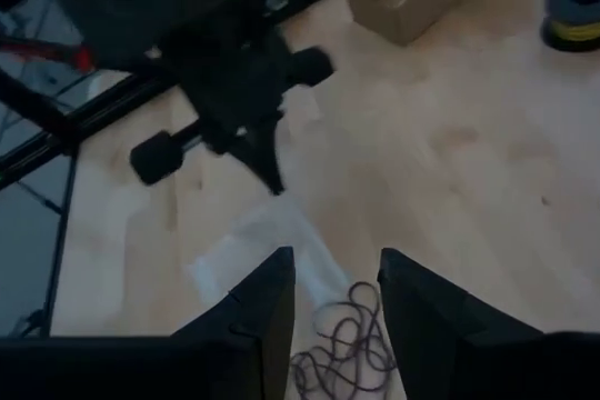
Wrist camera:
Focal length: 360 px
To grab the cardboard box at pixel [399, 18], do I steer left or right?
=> right
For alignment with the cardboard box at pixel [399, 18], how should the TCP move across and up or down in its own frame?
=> right by 10.2 cm, then up by 10.6 cm
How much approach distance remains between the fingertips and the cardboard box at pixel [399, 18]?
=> 34.6 cm
